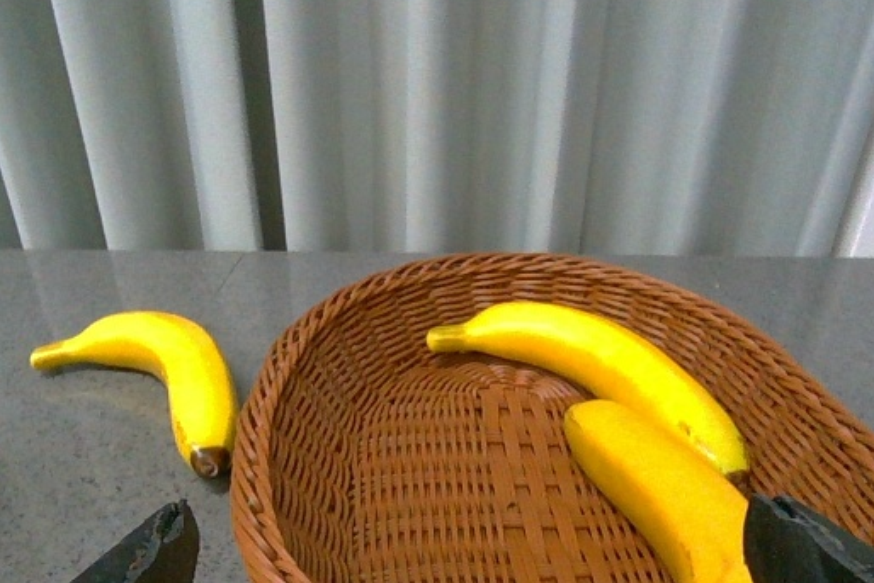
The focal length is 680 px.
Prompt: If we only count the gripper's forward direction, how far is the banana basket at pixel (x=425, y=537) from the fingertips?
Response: Roughly 14.5 centimeters.

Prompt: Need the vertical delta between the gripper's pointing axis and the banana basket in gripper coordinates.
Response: Nudge it 14.7 centimeters down.

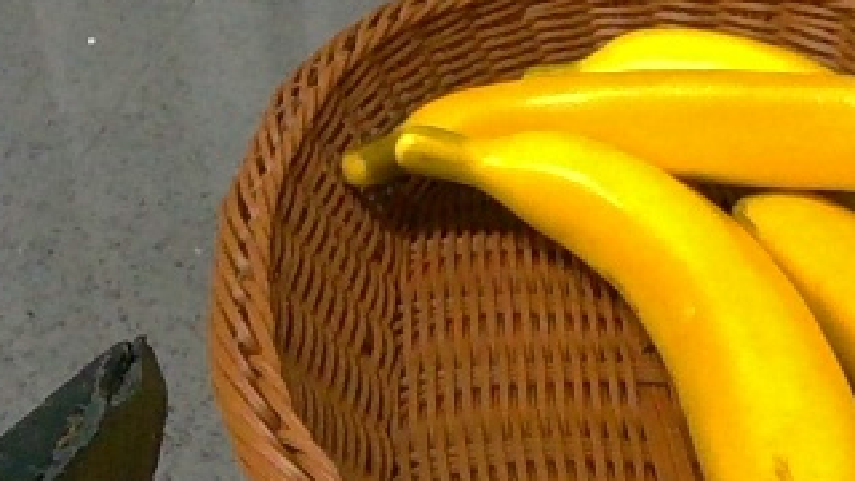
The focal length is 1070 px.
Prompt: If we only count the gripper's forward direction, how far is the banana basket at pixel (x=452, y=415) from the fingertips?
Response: Roughly 13.7 centimeters.

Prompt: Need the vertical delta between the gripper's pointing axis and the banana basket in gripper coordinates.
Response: Nudge it 14.6 centimeters down.

